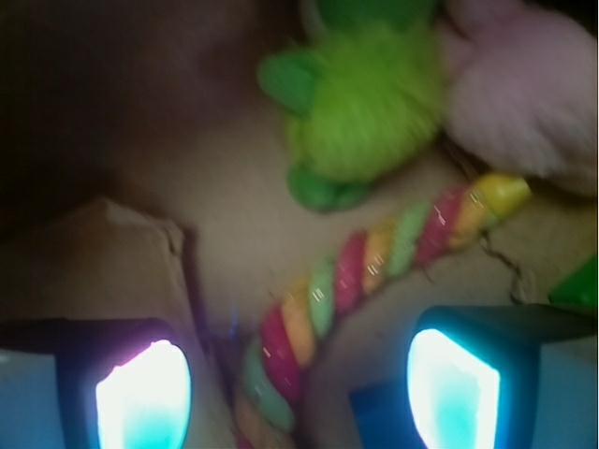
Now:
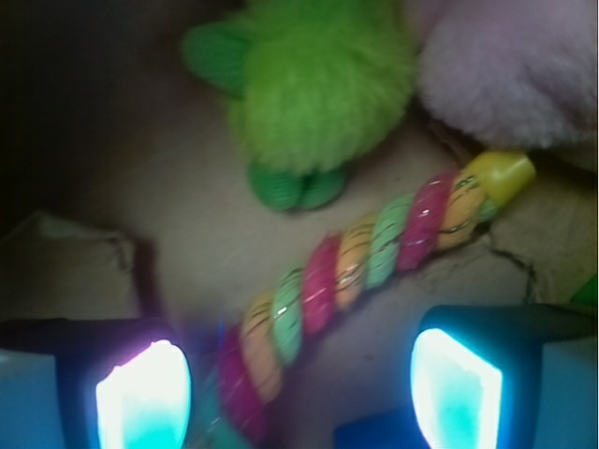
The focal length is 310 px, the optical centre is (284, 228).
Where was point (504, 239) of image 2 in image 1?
[497, 243]
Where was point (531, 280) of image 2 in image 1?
[516, 277]
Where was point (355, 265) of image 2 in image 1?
[380, 258]
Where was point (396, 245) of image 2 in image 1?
[414, 244]
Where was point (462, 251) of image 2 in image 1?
[463, 251]
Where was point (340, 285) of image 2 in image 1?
[366, 274]
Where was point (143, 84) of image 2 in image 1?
[197, 87]
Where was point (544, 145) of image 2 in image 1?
[541, 175]
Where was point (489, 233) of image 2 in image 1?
[487, 237]
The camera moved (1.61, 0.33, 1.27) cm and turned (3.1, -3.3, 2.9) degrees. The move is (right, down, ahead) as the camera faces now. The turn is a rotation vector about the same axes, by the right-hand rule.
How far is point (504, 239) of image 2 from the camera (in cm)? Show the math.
Match in image 1: (497, 243)
Lens distortion: too large to triangulate
Depth: about 8.0 cm
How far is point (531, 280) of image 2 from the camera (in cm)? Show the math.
Match in image 1: (516, 277)
Lens distortion: too large to triangulate
Depth: about 8.0 cm
